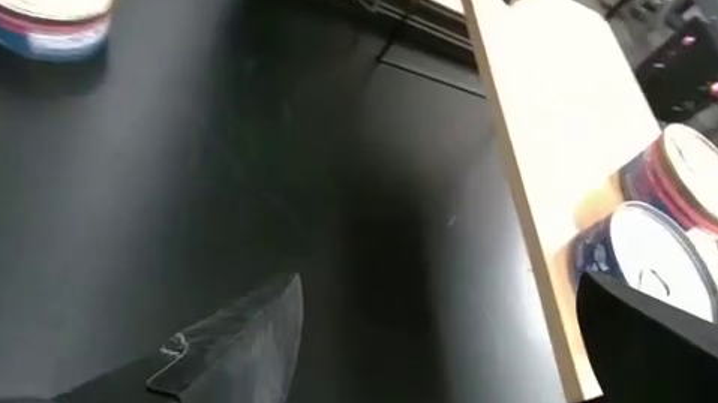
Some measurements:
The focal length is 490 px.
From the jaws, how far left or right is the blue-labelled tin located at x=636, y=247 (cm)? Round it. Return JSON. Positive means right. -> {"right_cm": 11}
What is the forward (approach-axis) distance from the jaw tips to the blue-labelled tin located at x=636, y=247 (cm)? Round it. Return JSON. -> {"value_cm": 15}
